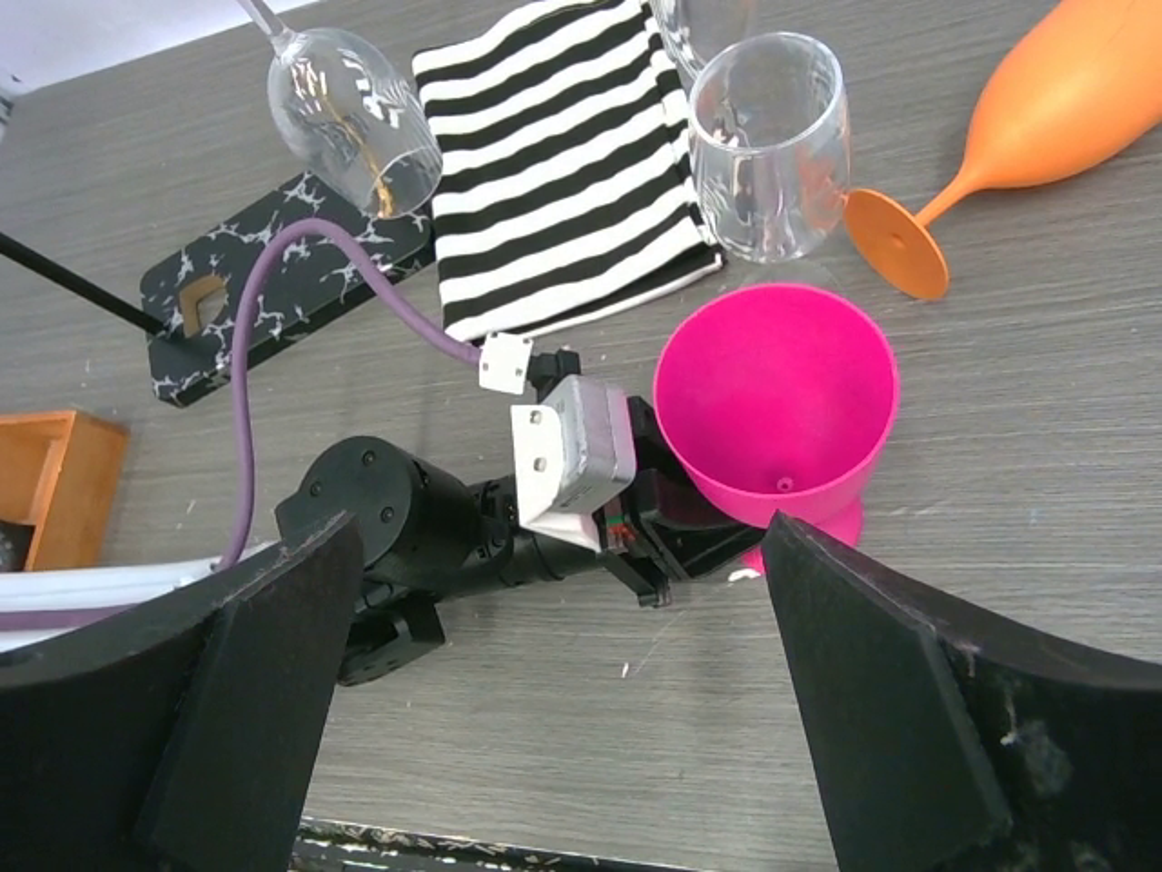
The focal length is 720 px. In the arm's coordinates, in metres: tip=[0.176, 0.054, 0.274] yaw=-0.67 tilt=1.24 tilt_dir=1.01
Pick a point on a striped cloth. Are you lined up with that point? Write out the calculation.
Striped cloth: at (567, 217)
Where the gripper would land if it went straight down: (727, 637)
Offset right in the image ~ -0.087 m
Offset up in the image ~ 0.287 m
Image right, in the arm's axes = (cos(yaw), sin(yaw)) = (cos(-0.67), sin(-0.67)) = (0.784, -0.621)
Image up, in the arm's axes = (-sin(yaw), cos(yaw)) = (0.621, 0.784)
Move = offset right * image right + offset up * image up = -0.087 * (0.784, -0.621) + 0.287 * (0.621, 0.784) = (0.110, 0.279) m
Goal = tip + move = (0.176, 0.054) + (0.110, 0.279) = (0.286, 0.333) m
Distance to move = sqrt(0.110**2 + 0.279**2) = 0.300 m
Lined up (within 0.02 m)? 0.300 >= 0.02, so no
